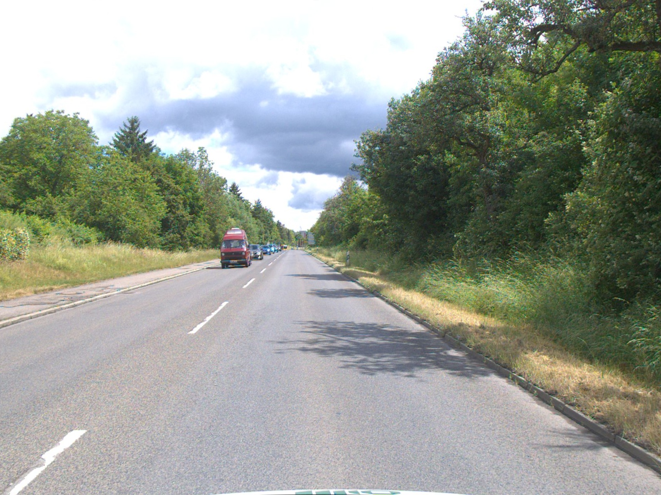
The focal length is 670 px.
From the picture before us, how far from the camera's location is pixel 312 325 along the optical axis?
12641 mm

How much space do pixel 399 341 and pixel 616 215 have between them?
4610 mm

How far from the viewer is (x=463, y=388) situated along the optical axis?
23.8 feet

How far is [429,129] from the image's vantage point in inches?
831

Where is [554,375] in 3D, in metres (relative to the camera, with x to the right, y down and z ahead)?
(2.39, 1.30, 7.19)

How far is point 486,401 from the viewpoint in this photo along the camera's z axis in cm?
672

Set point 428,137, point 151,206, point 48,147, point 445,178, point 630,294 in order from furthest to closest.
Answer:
point 48,147 > point 151,206 > point 445,178 > point 428,137 > point 630,294

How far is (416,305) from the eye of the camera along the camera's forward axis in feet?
48.0

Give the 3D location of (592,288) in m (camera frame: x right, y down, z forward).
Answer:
(4.87, 0.73, 12.55)

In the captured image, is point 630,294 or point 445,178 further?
point 445,178

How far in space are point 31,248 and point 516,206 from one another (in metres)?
24.9

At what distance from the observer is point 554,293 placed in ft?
42.7

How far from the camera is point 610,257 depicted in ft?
39.7

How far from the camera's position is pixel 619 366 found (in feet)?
29.2

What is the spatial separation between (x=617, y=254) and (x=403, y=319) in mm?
4231

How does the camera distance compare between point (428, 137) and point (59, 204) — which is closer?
point (428, 137)

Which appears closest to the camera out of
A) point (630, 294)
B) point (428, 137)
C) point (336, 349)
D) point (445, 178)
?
point (336, 349)

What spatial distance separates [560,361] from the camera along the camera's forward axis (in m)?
7.95

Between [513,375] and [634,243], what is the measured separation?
5105mm

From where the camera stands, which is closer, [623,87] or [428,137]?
[623,87]

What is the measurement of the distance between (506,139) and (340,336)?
1608 centimetres

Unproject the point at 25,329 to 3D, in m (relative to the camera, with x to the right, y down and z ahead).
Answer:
(-5.99, 1.54, 12.96)

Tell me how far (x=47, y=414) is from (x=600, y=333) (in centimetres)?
710
